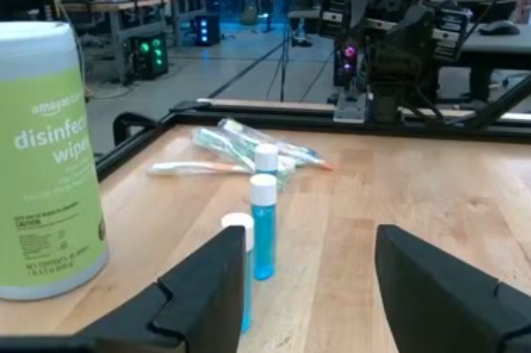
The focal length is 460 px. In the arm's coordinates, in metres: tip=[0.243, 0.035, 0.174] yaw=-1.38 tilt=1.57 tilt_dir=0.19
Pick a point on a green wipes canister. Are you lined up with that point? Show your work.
Green wipes canister: at (0, 67)
Spot straight below the gripper: below the image
Offset right in the image ≈ -0.193 m
Offset up in the image ≈ 0.218 m
Image right, in the arm's axes = (cos(yaw), sin(yaw)) = (cos(-1.38), sin(-1.38)) = (0.190, -0.982)
Image up, in the arm's axes = (-sin(yaw), cos(yaw)) = (0.982, 0.190)
Move = offset right × image right + offset up × image up = -0.193 × (0.190, -0.982) + 0.218 × (0.982, 0.190) = (0.177, 0.231) m
New position = tip + move = (0.243, 0.035) + (0.177, 0.231) = (0.420, 0.266) m
Length of the move = √(0.177² + 0.231²) = 0.291 m
Lined up (within 0.02 m)? 0.291 ≥ 0.02, so no
